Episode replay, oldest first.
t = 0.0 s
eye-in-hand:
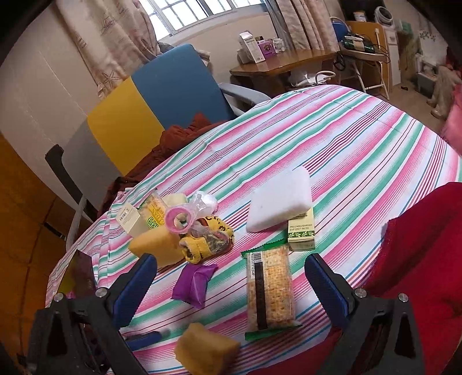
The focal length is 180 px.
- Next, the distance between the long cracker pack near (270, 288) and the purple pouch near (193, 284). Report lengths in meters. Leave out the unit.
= 0.095
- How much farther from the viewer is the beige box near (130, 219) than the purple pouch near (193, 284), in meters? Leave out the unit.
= 0.112
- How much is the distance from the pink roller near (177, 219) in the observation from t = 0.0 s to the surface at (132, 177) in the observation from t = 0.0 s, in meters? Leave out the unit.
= 0.746
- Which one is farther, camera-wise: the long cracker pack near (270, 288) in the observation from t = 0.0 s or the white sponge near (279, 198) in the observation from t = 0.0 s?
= white sponge
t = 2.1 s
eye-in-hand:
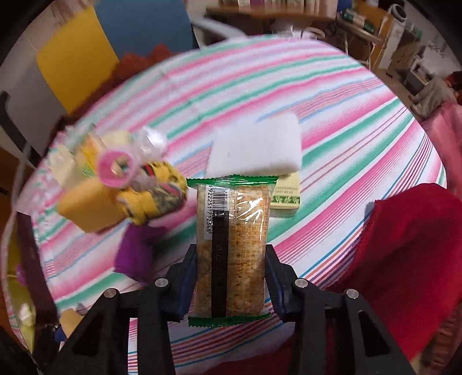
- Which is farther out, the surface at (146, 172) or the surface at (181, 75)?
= surface at (181, 75)
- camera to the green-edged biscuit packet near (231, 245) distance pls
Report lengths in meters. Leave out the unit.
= 0.107
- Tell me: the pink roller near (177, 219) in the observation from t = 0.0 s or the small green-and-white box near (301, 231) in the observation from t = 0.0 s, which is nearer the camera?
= small green-and-white box
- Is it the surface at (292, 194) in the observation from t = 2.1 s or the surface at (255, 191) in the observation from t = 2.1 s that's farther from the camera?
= surface at (292, 194) in the observation from t = 2.1 s
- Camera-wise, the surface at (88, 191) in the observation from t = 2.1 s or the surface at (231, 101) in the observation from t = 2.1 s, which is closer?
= surface at (88, 191) in the observation from t = 2.1 s
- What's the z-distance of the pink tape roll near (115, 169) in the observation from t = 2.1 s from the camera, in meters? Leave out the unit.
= 0.132
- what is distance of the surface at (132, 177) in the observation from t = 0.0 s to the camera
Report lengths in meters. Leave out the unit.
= 0.804
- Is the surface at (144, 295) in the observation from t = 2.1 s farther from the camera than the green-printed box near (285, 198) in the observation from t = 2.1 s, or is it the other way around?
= green-printed box near (285, 198) in the observation from t = 2.1 s
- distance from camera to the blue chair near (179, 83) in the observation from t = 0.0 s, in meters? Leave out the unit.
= 0.766
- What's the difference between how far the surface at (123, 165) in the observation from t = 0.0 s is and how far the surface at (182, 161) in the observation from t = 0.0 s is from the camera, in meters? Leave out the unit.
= 0.469
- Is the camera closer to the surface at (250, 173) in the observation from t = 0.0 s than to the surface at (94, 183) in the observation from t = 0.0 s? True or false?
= True
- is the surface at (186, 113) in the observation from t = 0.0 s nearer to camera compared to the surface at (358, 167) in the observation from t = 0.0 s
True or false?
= False
